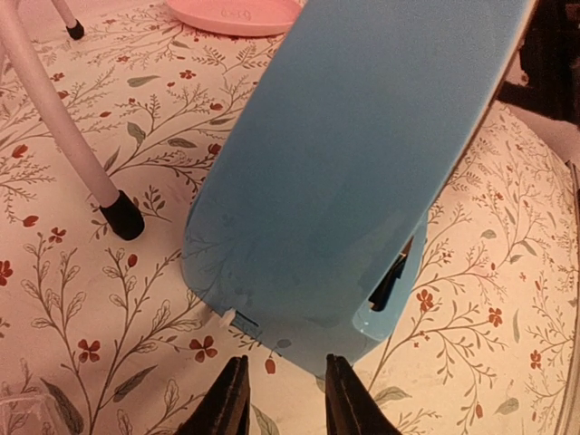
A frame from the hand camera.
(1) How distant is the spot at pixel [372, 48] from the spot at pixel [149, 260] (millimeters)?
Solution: 156 mm
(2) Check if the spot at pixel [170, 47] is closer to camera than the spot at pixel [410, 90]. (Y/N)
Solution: N
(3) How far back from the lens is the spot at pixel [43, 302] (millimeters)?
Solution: 132 mm
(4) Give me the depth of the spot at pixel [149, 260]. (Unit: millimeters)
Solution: 165 mm
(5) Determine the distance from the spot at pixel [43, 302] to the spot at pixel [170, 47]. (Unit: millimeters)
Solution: 289 mm
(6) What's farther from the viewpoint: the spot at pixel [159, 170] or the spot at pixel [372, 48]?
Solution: the spot at pixel [159, 170]
